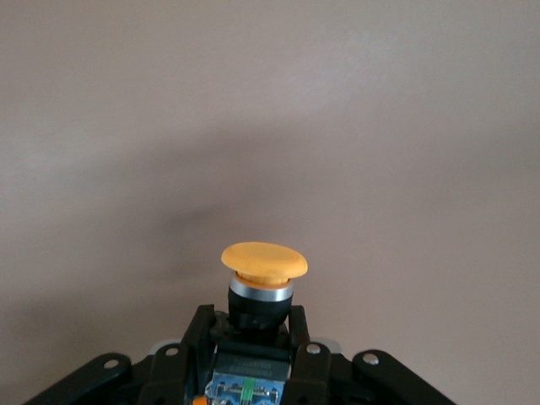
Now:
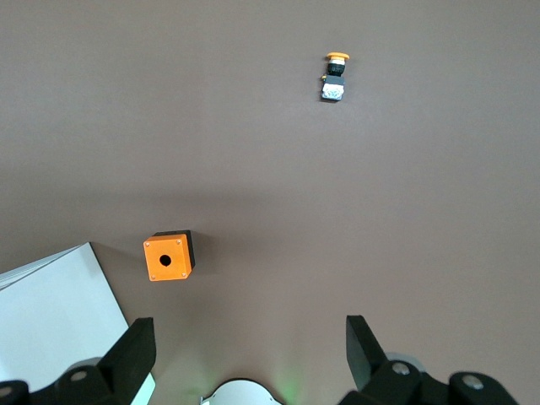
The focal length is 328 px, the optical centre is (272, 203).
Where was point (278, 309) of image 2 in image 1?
out of view
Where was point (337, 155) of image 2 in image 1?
[411, 229]
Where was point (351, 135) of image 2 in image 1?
[426, 194]
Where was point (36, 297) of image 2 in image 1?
out of view
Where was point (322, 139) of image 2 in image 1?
[382, 212]
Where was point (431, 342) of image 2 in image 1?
out of view
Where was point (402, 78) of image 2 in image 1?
[495, 83]
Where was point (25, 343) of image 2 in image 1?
out of view
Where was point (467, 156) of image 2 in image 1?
out of view
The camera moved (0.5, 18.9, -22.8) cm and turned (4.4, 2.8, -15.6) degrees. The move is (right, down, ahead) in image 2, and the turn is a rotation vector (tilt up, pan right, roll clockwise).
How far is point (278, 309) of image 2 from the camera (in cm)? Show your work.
Same point in image 1: out of view, so can't triangulate
Estimated depth ≈ 67.8 cm
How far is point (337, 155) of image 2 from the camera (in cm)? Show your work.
Same point in image 1: (411, 229)
Lens distortion: small
Corrected for the turn = (411, 229) rotated by (-4.4, -2.8, 15.6) degrees = (379, 288)
Disparity in y = 288 - 155 = 133 px
Pixels from centre = 288 - 203 = 85 px
Depth = (focal length * move down - pixels from centre * move ahead) / disparity = (328 * 18.9 - 85 * (-22.8)) / 133 = (6199.2 - (-1938)) / 133 = 8137.2 / 133 = 61.2 cm
